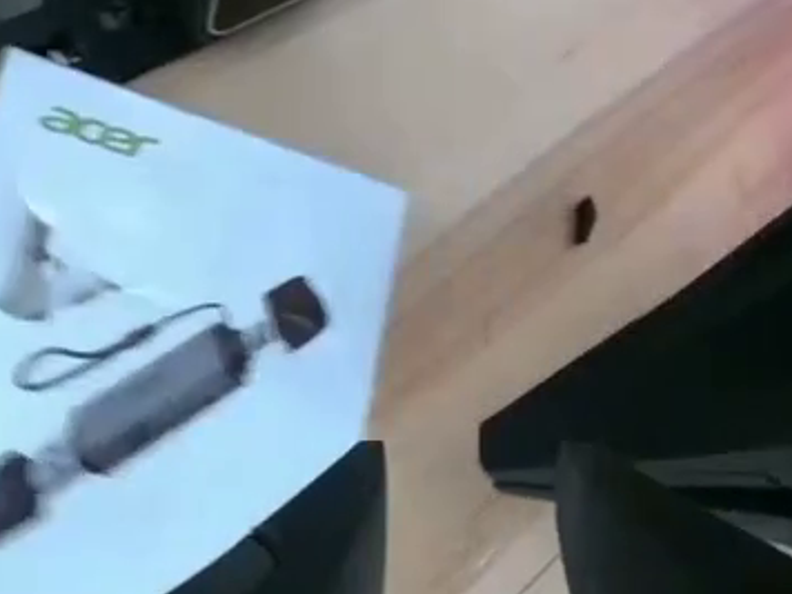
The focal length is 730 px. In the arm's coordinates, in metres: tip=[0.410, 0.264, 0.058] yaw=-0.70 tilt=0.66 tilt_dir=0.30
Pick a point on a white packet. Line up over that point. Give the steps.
White packet: pixel (134, 348)
Going straight down, the gripper lands at: (352, 483)
Offset right in the picture ≈ -0.050 m
Offset up in the picture ≈ 0.026 m
Picture right, in the arm's axes = (cos(yaw), sin(yaw)) = (cos(-0.70), sin(-0.70)) = (0.765, -0.644)
Picture up, in the arm's axes = (-sin(yaw), cos(yaw)) = (0.644, 0.765)
Move = offset right · picture right + offset up · picture up = -0.050 · (0.765, -0.644) + 0.026 · (0.644, 0.765) = (-0.022, 0.052) m
New position = tip + move = (0.410, 0.264) + (-0.022, 0.052) = (0.388, 0.316) m
Distance to move = √((-0.022)² + 0.052²) = 0.056 m
Lined up to begin with (within 0.02 m)? 0.056 ≥ 0.02, so no
